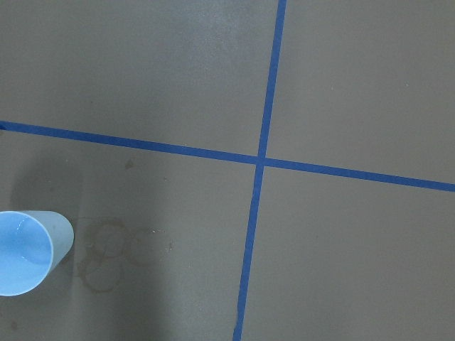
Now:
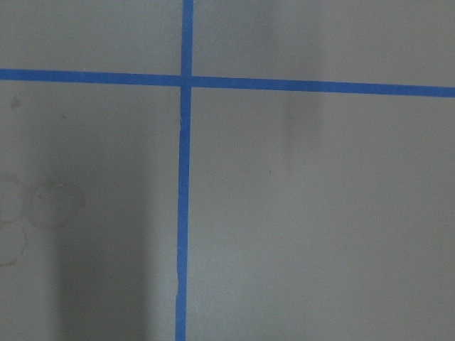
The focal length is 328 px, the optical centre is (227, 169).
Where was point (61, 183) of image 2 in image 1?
[156, 230]
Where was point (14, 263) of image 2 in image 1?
[110, 290]
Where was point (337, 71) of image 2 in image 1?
[373, 164]
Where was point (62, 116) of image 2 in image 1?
[164, 178]
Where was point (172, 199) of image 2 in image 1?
[239, 250]
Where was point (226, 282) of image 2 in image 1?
[274, 320]
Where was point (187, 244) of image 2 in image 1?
[247, 288]
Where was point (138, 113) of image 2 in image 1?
[221, 181]
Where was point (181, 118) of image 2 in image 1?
[254, 188]
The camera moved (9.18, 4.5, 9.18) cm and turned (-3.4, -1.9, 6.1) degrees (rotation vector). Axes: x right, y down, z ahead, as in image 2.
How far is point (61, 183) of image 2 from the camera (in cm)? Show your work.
Same point in image 1: (156, 230)
Lens distortion: small
With the camera's turn undone = (156, 230) rotated by (3.4, 1.9, -6.1) degrees = (174, 216)
Shift in x = 174 - 61 = 113 px
Pixels from centre = 174 - 227 = -53 px
Depth = (focal length · move right - pixels from centre · move ahead) / shift = (328 · 9.18 - (-53) · 9.18) / 113 = (3011.04 - (-486.54)) / 113 = 3497.58 / 113 = 31.0 cm
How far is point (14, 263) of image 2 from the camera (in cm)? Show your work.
Same point in image 1: (110, 290)
Lens distortion: small
With the camera's turn undone = (110, 290) rotated by (3.4, 1.9, -6.1) degrees = (136, 278)
Shift in x = 136 - 14 = 122 px
Pixels from centre = 136 - 227 = -91 px
Depth = (focal length · move right - pixels from centre · move ahead) / shift = (328 · 9.18 - (-91) · 9.18) / 122 = (3011.04 - (-835.38)) / 122 = 3846.42 / 122 = 31.5 cm
